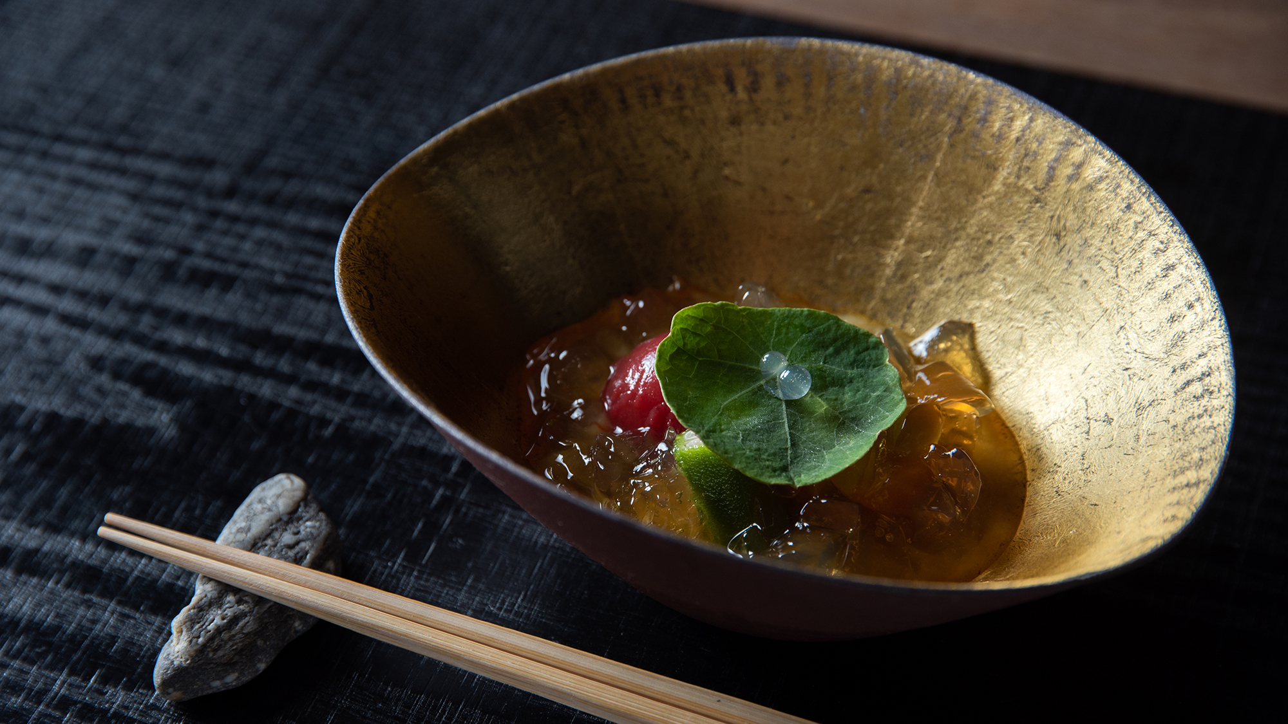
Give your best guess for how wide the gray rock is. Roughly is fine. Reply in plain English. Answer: The gray rock: about 2 cm.
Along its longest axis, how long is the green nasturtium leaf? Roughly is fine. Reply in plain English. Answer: I'd guess 4 cm.
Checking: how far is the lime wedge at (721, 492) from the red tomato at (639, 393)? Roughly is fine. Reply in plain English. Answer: 3 cm or so.
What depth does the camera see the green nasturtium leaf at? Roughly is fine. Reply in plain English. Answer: Somewhere near 18 cm.
